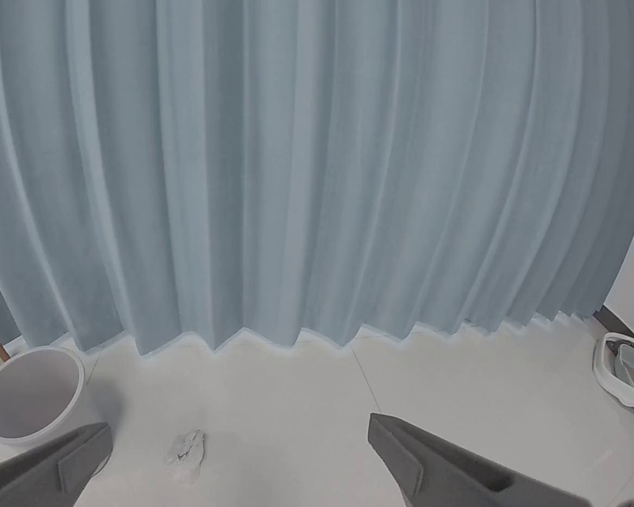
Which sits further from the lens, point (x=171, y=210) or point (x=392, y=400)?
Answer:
Farther: point (x=392, y=400)
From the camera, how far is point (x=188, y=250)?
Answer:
Roughly 61.7 cm.
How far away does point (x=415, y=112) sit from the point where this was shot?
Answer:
It's roughly 56.0 cm from the lens.
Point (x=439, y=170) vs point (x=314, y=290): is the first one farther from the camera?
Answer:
No
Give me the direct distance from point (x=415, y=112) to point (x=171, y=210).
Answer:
About 56.2 cm, straight-line.
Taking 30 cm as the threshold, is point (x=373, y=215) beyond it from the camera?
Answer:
Yes
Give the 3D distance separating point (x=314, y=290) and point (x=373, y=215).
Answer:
That's roughly 24.2 cm.
